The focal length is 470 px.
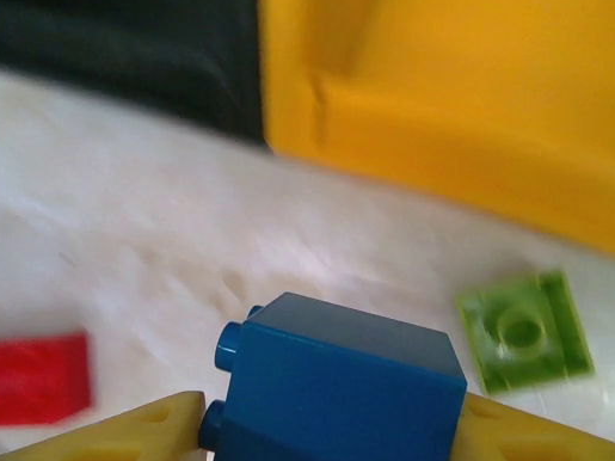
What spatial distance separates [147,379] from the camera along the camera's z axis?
0.181m

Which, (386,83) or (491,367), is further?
(386,83)

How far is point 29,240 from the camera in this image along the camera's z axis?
19.5cm

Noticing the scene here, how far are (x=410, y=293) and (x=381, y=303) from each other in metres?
0.011

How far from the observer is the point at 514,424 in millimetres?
74

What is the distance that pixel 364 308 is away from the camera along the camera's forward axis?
0.167m

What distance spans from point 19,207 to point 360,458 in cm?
18.4

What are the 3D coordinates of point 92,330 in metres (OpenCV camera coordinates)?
(-0.086, 0.040, 0.187)

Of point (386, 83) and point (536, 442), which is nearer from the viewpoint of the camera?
point (536, 442)

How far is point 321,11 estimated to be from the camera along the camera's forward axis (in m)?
0.121

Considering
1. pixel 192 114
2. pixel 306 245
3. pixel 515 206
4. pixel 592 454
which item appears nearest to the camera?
pixel 592 454

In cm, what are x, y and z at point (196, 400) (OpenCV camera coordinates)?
(-2.0, 3.1, 8.4)

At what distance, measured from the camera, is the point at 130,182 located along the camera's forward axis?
188mm

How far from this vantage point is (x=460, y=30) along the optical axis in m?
0.162

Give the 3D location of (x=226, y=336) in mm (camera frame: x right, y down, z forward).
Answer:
(-15, 19, 86)

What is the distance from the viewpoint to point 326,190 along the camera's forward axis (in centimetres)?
17.2

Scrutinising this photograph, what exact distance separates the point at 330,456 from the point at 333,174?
113 millimetres

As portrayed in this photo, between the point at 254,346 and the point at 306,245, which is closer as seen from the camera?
the point at 254,346

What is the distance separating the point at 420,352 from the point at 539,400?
0.098 metres

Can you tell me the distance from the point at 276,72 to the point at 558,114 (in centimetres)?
9.7

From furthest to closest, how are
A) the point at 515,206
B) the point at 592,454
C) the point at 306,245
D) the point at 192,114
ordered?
the point at 306,245, the point at 192,114, the point at 515,206, the point at 592,454

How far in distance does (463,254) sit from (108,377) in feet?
0.472

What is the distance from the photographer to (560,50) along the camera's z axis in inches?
6.13
